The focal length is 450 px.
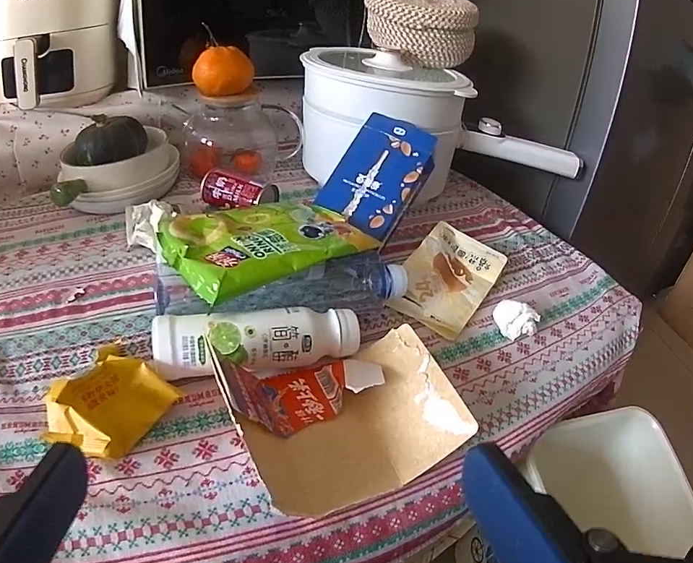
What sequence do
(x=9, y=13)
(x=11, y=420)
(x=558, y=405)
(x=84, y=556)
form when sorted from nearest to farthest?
1. (x=84, y=556)
2. (x=11, y=420)
3. (x=558, y=405)
4. (x=9, y=13)

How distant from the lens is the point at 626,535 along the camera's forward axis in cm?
42.5

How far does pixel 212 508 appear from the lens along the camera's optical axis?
0.822 feet

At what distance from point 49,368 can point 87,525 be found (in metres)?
0.155

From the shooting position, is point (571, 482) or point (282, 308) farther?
point (571, 482)

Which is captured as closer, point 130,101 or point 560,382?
point 560,382

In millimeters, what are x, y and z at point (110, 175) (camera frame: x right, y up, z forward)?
(-275, 133, 467)

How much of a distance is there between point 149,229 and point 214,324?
18.9cm

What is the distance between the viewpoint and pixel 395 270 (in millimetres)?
418

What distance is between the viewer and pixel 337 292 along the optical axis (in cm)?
39.0

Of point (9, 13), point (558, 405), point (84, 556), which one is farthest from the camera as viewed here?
point (9, 13)

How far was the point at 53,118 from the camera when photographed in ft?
1.794

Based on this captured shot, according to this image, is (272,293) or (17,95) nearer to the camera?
(272,293)

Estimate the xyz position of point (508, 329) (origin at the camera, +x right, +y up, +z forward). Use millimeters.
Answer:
(165, -45, 427)

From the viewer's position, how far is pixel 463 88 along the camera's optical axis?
1.683ft

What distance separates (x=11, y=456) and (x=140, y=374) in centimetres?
12.2

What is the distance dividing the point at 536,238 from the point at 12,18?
0.857m

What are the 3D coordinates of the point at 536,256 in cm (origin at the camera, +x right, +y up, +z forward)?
(25.2, 3.6, 55.0)

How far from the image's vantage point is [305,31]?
0.629 metres

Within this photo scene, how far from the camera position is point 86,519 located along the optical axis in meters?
0.217

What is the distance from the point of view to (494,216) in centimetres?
61.9

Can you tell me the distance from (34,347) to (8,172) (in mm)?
390

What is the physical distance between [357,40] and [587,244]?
0.530 meters
